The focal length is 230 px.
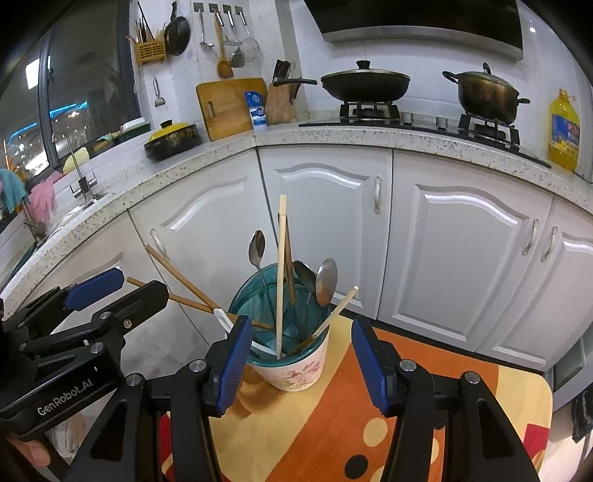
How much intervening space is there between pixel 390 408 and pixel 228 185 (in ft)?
2.320

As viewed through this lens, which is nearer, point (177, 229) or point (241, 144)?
point (177, 229)

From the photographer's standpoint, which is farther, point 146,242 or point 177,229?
point 177,229

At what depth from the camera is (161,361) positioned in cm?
59.2

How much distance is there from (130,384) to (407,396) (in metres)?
0.098

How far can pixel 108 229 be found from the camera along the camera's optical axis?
1.269 ft

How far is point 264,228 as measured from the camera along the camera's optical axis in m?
0.865

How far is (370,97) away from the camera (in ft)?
1.915

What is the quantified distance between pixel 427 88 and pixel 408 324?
1012mm

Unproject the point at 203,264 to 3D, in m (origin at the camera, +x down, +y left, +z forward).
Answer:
(0.004, 0.293, 0.665)

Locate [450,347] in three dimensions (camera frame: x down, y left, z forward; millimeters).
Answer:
(326, -593, 702)

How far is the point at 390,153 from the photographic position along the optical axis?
18.79 inches

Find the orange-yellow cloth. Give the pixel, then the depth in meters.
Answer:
(334,426), 0.235 meters

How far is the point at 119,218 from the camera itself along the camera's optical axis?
1.326 ft

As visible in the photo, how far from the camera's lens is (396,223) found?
23.08 inches

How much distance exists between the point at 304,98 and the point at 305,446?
4.375ft

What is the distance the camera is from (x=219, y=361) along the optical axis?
0.260 ft

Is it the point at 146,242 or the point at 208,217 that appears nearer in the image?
the point at 146,242
